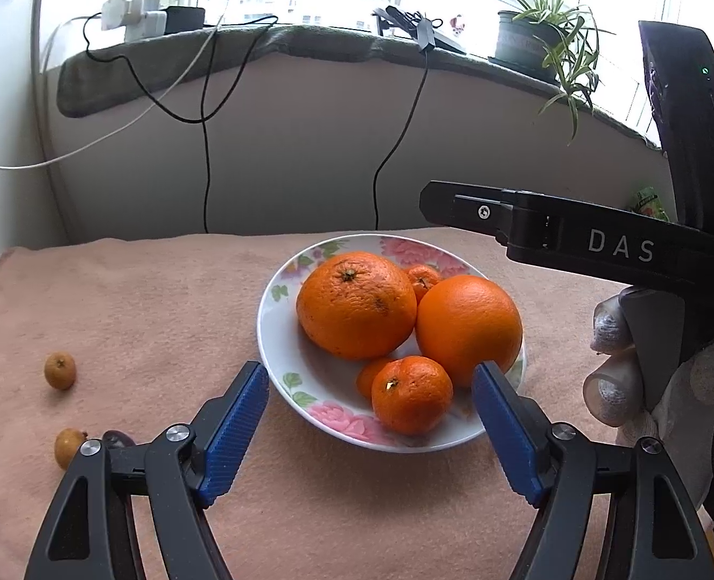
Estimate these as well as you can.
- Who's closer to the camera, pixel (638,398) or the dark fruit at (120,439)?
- Pixel (638,398).
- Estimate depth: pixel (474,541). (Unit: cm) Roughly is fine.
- About 13 cm.
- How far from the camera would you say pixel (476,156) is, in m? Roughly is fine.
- About 0.45 m.
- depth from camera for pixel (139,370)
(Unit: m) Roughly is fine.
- About 0.18 m.
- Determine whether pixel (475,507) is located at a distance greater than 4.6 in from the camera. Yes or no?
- Yes.
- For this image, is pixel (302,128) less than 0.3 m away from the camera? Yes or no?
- No.
